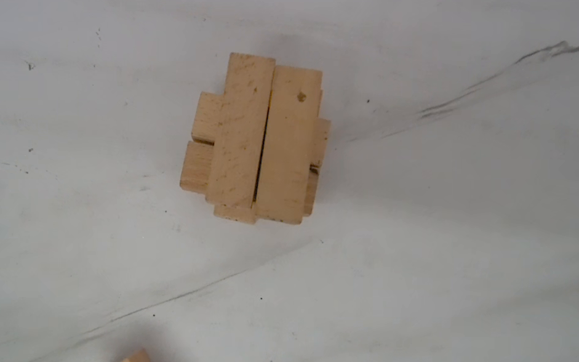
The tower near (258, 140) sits 21.6 centimeters from the camera.
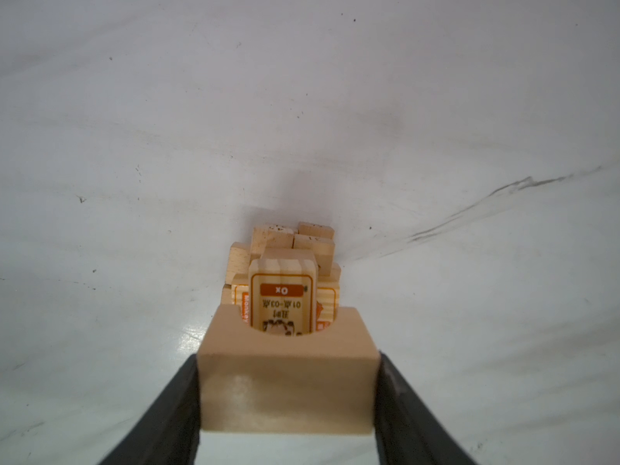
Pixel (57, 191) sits 17.7 centimeters from the camera.
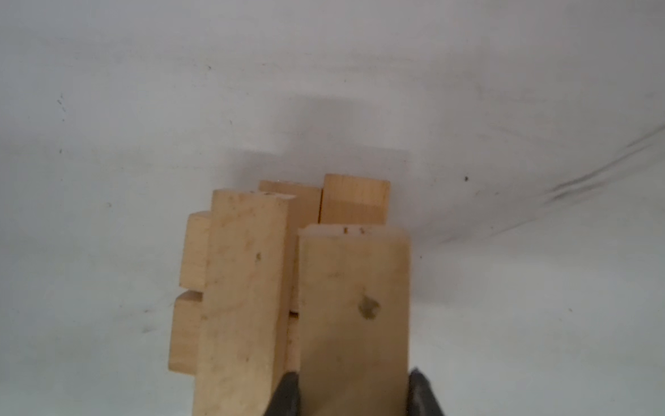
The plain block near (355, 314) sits 8.7 centimeters from the camera.
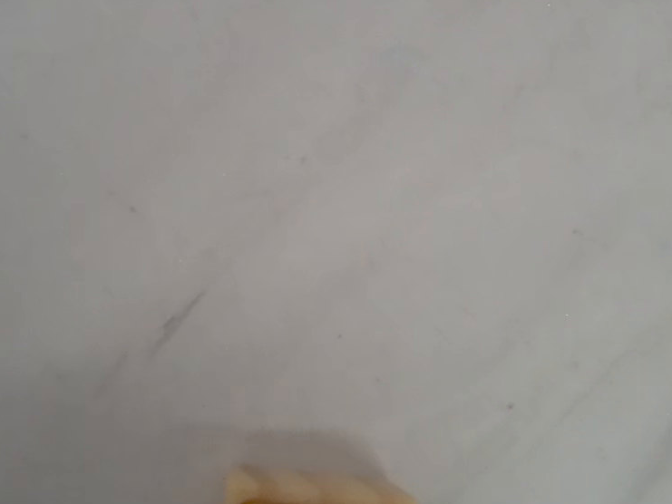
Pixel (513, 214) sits 11.3 centimeters from the camera.
